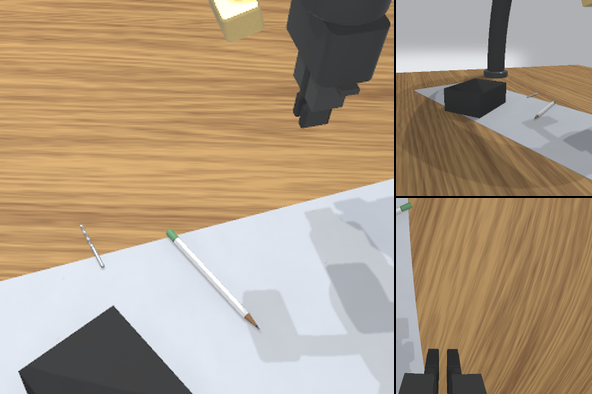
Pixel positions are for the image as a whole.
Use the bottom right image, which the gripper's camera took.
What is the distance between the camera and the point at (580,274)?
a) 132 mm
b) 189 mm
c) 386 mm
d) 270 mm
d
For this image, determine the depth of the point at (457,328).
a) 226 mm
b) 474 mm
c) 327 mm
a
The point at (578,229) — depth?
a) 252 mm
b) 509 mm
a
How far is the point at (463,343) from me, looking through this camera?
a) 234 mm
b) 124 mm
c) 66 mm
a
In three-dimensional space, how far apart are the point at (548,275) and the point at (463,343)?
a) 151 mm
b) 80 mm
a
